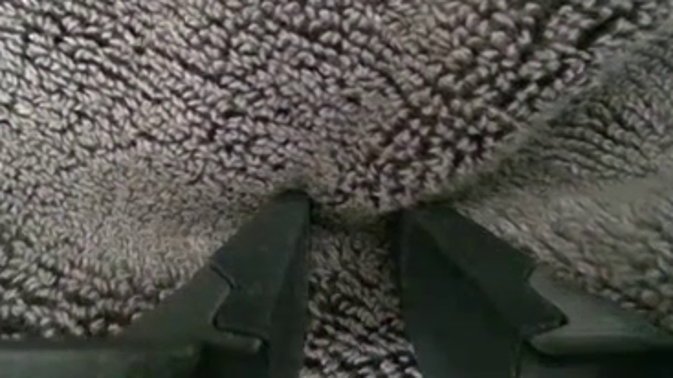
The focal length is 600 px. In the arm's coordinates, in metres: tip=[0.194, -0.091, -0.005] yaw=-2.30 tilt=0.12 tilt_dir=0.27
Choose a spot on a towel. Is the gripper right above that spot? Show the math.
Towel: pixel (116, 4)
Where the gripper would land: (356, 215)
Gap right in the picture ≈ -0.039 m
Gap up in the picture ≈ 0.039 m
Picture right, in the arm's axes = (cos(yaw), sin(yaw)) = (cos(-2.30), sin(-2.30)) = (-0.666, -0.746)
Picture up, in the arm's axes = (-sin(yaw), cos(yaw)) = (0.746, -0.666)
Move = gap right × picture right + gap up × picture up = -0.039 × (-0.666, -0.746) + 0.039 × (0.746, -0.666) = (0.055, 0.003) m
Target = tip + move = (0.194, -0.091) + (0.055, 0.003) = (0.249, -0.088) m
Distance to move = √(0.055² + 0.003²) = 0.055 m
Lined up (within 0.02 m)? 0.055 ≥ 0.02, so no
